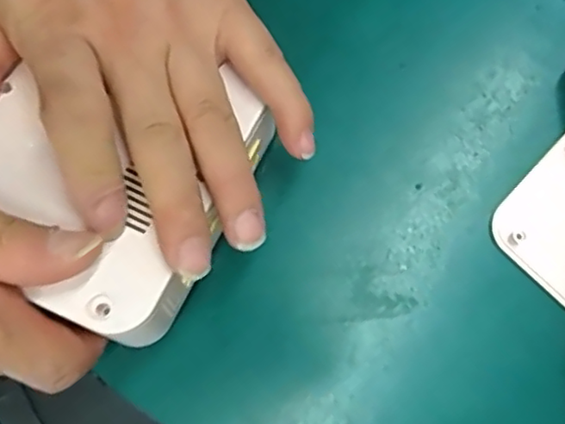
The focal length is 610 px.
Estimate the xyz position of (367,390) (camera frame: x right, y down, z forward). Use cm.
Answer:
(3.8, 8.0, 26.6)

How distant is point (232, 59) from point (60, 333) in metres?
0.121

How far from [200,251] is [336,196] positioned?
8.9 cm

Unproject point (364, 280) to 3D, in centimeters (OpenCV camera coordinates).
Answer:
(3.8, 3.2, 27.6)

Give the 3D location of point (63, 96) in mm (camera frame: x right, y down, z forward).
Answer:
(-70, -37, 205)

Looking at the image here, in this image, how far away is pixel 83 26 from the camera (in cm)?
22.0

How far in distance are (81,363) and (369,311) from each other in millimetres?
122

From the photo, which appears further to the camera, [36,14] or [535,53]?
[535,53]

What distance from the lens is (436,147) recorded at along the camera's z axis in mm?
286

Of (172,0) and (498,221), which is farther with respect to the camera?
(498,221)

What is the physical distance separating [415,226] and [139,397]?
5.77 inches

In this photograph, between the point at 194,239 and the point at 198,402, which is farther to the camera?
the point at 198,402

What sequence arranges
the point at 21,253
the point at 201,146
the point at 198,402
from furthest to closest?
the point at 198,402, the point at 201,146, the point at 21,253

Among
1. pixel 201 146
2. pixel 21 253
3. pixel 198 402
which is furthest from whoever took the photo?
pixel 198 402

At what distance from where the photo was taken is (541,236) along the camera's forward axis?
26.9 cm

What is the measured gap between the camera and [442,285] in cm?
27.3

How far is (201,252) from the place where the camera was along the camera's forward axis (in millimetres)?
218

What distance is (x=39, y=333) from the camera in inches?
8.55

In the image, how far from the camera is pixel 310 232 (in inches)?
11.11

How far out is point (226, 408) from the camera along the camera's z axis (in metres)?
0.270

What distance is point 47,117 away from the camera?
208 mm

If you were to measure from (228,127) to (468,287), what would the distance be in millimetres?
133

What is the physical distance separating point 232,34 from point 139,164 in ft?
0.204
